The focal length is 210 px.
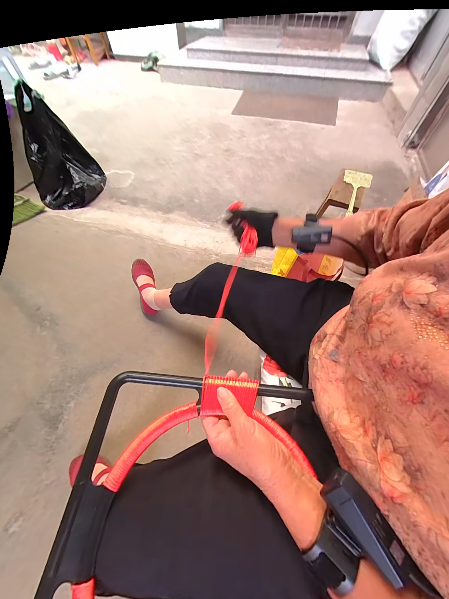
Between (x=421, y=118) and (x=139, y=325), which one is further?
(x=421, y=118)

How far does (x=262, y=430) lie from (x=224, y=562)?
0.14m

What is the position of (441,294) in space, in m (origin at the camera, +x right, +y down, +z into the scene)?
(0.181, -0.004, 0.173)

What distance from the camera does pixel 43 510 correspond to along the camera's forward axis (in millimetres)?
599

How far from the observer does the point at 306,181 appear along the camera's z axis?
4.823 feet

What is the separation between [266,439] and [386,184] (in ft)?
6.63

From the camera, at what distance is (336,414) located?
241mm

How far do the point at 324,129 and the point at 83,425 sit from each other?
2.38 m

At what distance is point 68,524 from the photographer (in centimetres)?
22.4

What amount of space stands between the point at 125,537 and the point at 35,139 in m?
1.86

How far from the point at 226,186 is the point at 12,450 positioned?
5.646 ft

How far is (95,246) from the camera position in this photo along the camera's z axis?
1152mm

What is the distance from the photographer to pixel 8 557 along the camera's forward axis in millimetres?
548

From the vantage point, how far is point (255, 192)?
1.49m

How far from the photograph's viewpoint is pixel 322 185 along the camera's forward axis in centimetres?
144.7

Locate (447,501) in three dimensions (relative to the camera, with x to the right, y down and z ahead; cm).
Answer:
(15.3, 13.8, 14.2)

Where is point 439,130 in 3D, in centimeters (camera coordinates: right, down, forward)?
(149.2, -117.2, 143.4)

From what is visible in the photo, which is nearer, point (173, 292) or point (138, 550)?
point (138, 550)

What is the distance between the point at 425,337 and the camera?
0.558 ft

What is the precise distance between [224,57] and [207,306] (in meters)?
2.44

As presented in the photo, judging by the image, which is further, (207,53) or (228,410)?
(207,53)

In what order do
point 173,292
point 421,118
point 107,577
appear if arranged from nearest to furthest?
point 107,577, point 173,292, point 421,118

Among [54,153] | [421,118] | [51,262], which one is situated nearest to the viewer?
[51,262]
